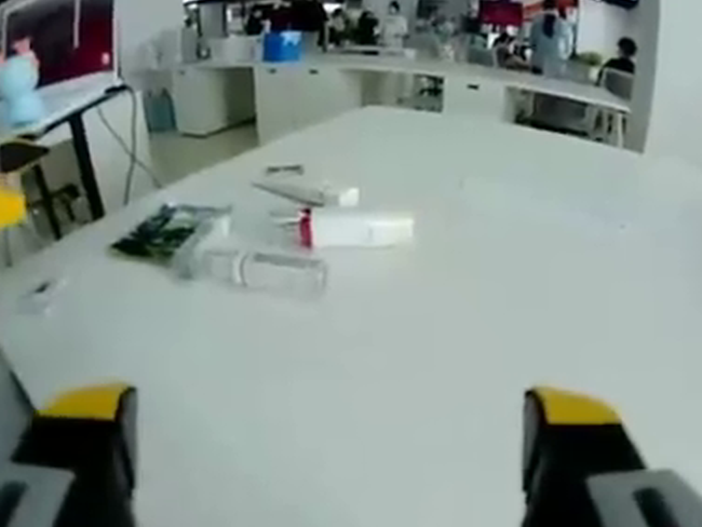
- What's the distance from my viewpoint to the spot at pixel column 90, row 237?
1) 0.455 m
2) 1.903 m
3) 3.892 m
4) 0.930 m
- 1)
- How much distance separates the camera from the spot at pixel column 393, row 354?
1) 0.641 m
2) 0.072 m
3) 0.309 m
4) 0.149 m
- 3)
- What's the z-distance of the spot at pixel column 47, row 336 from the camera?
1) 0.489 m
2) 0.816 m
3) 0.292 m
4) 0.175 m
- 3)
